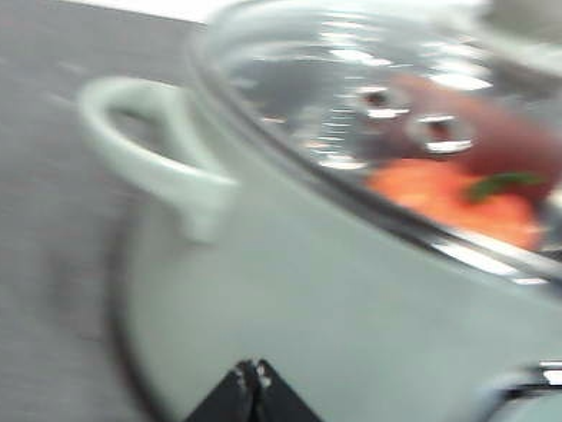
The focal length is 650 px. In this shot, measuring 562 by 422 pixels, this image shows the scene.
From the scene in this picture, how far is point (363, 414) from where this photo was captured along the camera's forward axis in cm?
18.9

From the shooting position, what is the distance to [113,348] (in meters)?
0.283

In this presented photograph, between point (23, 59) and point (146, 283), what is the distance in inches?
14.32

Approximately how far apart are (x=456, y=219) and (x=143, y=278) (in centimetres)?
12.5

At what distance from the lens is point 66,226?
1.148 feet

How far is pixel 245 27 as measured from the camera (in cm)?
29.6

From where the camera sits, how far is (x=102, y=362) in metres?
0.274

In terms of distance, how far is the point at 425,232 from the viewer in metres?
0.166

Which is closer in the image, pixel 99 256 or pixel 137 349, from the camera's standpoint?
pixel 137 349

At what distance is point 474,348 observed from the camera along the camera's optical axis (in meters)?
0.171

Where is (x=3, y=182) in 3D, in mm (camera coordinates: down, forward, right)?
(-16, 370, -160)

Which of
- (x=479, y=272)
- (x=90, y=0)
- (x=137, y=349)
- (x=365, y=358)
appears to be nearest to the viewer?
(x=479, y=272)

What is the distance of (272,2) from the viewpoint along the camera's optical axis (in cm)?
31.5

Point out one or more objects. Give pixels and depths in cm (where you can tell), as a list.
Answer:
- orange pumpkin (449, 192): 28.0 cm
- lid (413, 93)
- steamer (313, 322): 18.7 cm

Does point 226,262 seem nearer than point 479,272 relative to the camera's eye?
No

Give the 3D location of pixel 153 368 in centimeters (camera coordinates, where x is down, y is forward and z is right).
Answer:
(5.9, 23.8, -4.7)

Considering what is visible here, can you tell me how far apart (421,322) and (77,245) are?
0.221 meters
